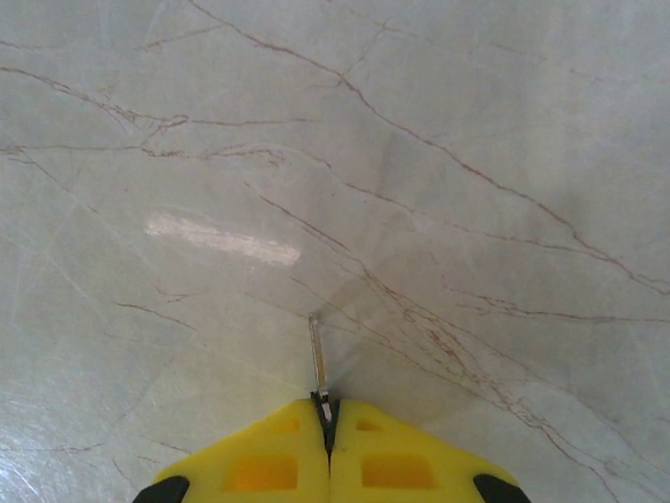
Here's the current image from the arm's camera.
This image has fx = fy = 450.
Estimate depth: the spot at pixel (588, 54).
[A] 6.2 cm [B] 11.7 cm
[A]
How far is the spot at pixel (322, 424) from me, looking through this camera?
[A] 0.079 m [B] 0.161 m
[A]
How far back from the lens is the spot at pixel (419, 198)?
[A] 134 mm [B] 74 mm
[B]
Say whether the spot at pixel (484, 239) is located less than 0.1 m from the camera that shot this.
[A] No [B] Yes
[B]
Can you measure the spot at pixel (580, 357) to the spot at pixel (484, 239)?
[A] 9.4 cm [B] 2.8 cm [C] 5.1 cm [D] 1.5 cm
[B]
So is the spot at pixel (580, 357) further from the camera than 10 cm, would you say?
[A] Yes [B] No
[B]
